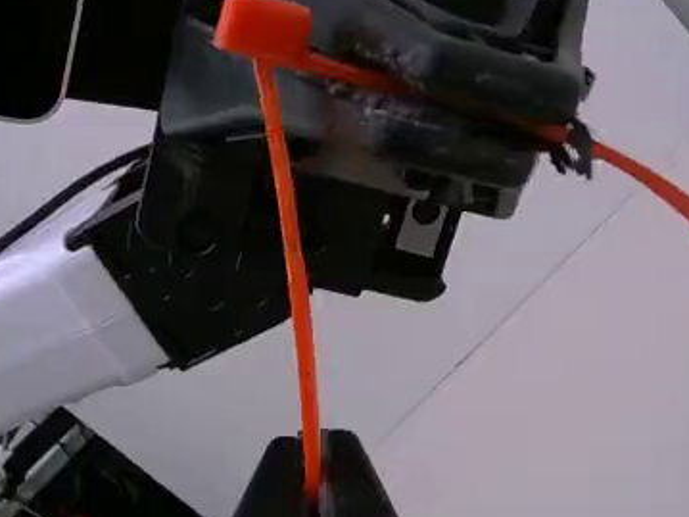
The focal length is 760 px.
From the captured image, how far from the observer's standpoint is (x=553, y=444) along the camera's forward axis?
26.87 inches

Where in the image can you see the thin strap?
(298, 308)

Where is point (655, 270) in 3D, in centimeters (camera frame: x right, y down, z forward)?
(29.9, 1.0, 73.8)

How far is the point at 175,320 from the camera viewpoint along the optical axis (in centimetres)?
23.8

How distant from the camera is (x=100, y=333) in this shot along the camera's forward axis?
241 millimetres

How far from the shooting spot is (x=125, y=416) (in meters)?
0.85

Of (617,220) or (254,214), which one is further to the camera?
(617,220)

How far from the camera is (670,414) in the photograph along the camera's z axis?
0.61 m

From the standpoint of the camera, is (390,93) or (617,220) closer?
(390,93)

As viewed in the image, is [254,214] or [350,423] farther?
[350,423]

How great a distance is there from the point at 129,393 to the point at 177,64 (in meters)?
0.77

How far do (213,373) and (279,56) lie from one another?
80.4 cm

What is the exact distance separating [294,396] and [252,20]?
0.82 metres

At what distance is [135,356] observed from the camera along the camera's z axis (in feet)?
0.80

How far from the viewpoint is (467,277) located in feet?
2.79

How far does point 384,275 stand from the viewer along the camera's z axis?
0.16 metres

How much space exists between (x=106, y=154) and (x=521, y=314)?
0.48m

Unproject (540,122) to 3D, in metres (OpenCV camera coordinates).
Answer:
(0.017, -0.012, 0.066)
